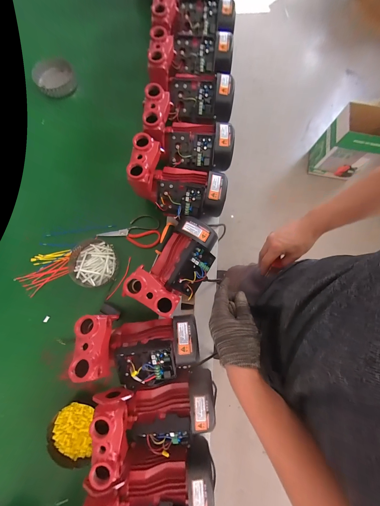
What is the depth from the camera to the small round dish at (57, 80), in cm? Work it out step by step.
Edge pixels: (31, 78), (76, 78)
True size across the view ≈ 15.6 cm
Size in the image = 76 − 31 = 45 px
Focal length ≈ 200 px
Distance from the camera = focal length × true size / size in the image = 200 × 15.6 / 45 = 69.3 cm
